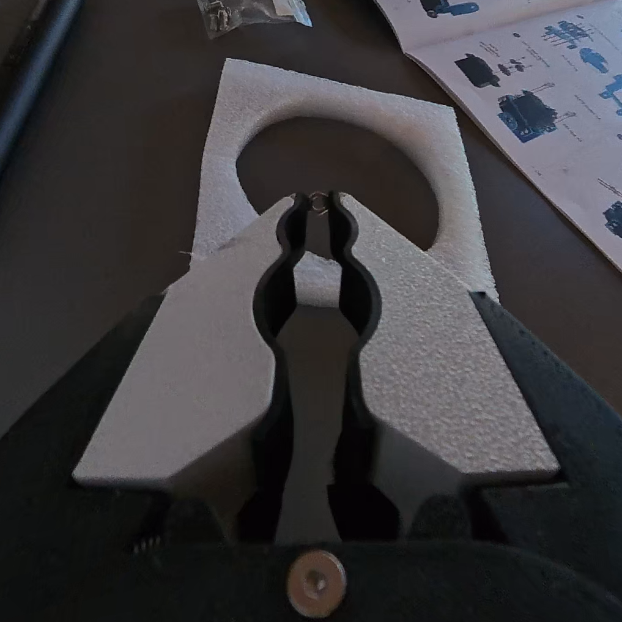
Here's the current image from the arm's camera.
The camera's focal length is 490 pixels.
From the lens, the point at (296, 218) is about 12.3 centimeters away.
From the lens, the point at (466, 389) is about 7.7 centimeters away.
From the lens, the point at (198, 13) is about 24.2 centimeters away.
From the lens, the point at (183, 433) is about 7.3 centimeters away.
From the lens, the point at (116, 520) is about 6.5 centimeters away.
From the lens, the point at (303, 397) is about 17.1 centimeters away.
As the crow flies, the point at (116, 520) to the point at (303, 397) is 10.9 centimeters.
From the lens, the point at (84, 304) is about 16.6 centimeters away.
